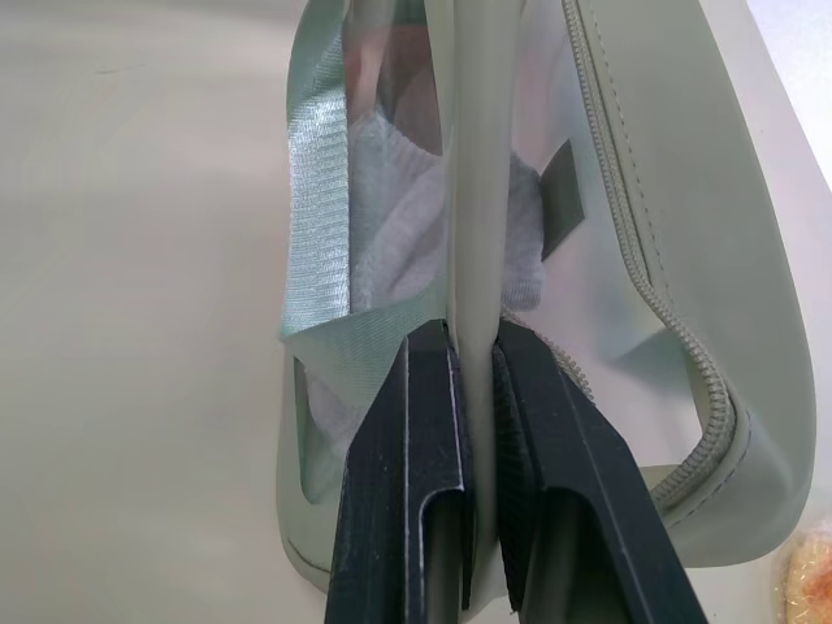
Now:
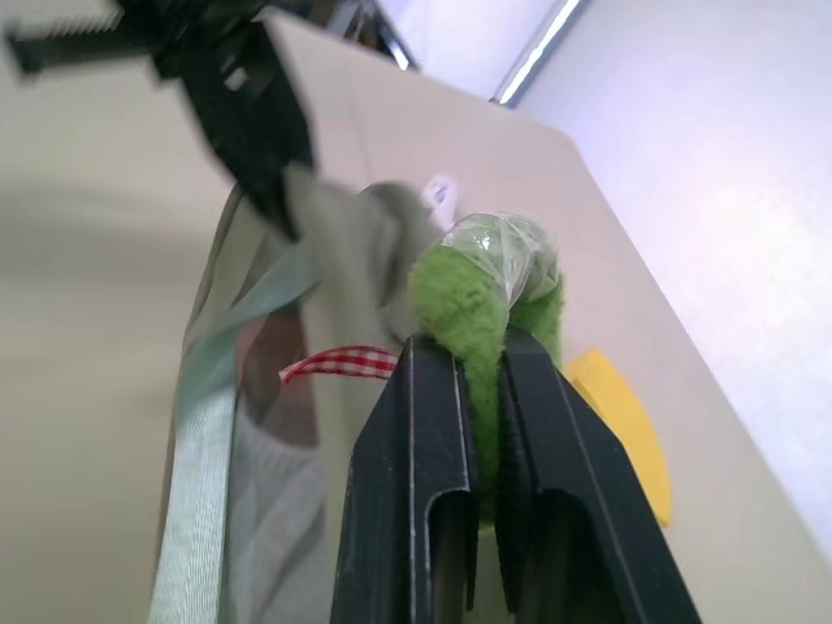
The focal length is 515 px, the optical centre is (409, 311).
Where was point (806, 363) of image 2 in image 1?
out of view
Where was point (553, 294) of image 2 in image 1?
moved
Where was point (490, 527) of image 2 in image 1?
on the gripper
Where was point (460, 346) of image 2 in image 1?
moved
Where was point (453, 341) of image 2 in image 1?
moved
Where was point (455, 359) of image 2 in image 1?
on the gripper
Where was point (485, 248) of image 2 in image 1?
moved
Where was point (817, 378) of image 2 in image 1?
out of view
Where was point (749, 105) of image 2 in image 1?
out of view
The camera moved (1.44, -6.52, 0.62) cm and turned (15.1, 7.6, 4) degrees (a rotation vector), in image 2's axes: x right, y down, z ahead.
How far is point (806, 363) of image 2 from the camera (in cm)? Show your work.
Match in image 1: out of view, so can't triangulate
Depth by eye ≈ 64.3 cm
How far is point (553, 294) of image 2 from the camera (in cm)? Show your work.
Match in image 1: it moved, so can't triangulate
Depth by eye ≈ 9.9 cm
